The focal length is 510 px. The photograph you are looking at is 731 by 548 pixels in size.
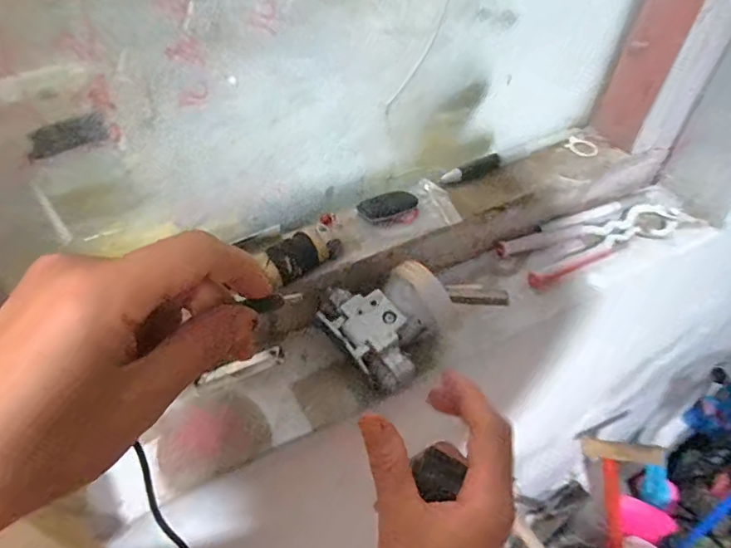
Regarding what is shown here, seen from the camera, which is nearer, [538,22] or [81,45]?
[81,45]

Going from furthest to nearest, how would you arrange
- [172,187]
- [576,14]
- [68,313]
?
[576,14], [172,187], [68,313]

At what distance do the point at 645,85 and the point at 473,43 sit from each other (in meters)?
0.164

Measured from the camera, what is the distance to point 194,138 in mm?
270

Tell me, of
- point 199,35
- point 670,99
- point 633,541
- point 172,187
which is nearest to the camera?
point 199,35

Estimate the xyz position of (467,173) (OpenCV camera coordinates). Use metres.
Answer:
(0.078, -0.077, 0.395)

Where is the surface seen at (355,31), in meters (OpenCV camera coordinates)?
(-0.006, -0.131, 0.277)

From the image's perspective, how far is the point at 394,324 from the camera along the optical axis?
30.7 cm

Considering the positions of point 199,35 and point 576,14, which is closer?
point 199,35

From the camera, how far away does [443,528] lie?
0.837 ft

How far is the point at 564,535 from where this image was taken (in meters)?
1.117

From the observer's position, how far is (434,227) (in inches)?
14.01

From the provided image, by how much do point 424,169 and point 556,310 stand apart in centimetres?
14.2

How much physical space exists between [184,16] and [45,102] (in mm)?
73

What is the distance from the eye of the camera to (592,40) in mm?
380

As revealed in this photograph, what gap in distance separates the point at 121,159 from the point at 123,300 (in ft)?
0.404

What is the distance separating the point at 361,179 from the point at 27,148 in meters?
0.195

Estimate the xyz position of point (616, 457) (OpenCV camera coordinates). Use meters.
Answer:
(0.360, 0.262, 0.734)

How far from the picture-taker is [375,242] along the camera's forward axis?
0.343 m

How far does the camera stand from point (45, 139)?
0.236 metres

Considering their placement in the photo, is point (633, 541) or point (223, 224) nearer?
point (223, 224)

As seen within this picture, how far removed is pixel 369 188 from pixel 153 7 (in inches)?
7.06

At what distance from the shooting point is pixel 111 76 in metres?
0.231
